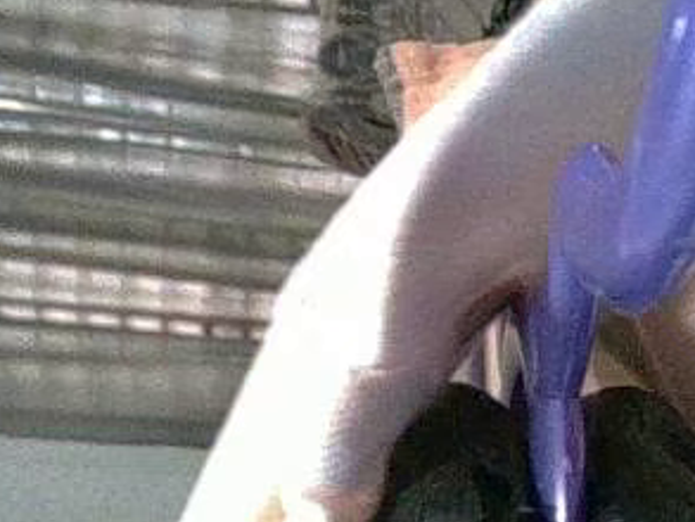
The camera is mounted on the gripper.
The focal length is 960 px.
<question>Tell me which of pixel <691, 160> and pixel <364, 300> sits nearer to the lens.
1. pixel <691, 160>
2. pixel <364, 300></question>
<answer>1.</answer>
<question>What's the distance from my viewpoint to pixel <627, 13>?
1. 72 mm
2. 131 mm</question>
<answer>1.</answer>
<question>In three-dimensional space, how far apart are pixel <520, 459> and pixel <520, 224>?
1. 90 mm
2. 20 mm
3. 54 mm
4. 33 mm</question>
<answer>2.</answer>
